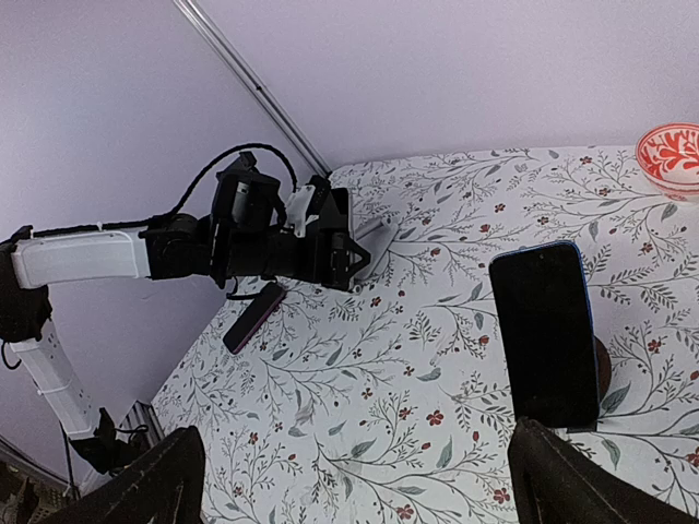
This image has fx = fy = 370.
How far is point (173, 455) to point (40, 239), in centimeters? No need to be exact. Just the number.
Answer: 41
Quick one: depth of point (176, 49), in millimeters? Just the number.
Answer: 683
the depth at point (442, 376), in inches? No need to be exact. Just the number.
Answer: 14
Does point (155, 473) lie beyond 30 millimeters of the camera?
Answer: Yes.
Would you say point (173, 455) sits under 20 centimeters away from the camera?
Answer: Yes.
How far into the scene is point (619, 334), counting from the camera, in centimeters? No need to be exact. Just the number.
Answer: 27
